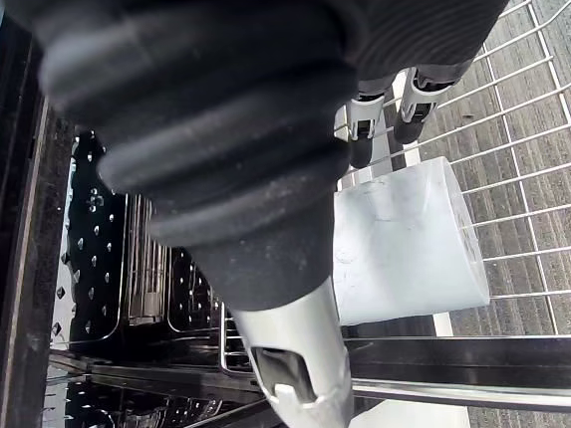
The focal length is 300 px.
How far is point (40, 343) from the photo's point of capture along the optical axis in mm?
131

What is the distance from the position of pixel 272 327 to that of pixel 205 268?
20mm

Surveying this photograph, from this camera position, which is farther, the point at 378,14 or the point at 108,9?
the point at 378,14

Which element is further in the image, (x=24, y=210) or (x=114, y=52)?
(x=24, y=210)

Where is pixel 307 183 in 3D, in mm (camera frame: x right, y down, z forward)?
(4, -5, 55)

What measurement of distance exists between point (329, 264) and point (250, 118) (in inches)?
1.40

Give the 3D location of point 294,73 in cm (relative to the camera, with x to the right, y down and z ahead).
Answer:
(0.1, -2.3, 5.2)

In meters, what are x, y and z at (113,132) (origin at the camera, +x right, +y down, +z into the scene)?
(-0.029, -0.014, 0.051)

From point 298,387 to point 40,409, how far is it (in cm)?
13.4

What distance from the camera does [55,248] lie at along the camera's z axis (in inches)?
5.70

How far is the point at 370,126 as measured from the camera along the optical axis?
17.2 cm

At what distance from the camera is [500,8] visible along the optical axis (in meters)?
0.08

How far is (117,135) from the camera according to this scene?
0.05 m

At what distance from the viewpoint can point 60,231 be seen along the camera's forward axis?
14.9 cm

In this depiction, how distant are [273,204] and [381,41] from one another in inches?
1.99

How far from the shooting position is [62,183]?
153 millimetres

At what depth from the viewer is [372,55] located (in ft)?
0.26

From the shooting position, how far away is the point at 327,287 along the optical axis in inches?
2.66

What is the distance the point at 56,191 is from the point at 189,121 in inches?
5.58

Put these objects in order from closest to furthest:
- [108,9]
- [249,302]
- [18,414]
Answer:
[108,9], [249,302], [18,414]

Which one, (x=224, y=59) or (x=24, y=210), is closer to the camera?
(x=224, y=59)

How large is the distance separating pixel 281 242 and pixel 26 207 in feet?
0.48

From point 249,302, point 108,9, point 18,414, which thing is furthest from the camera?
point 18,414
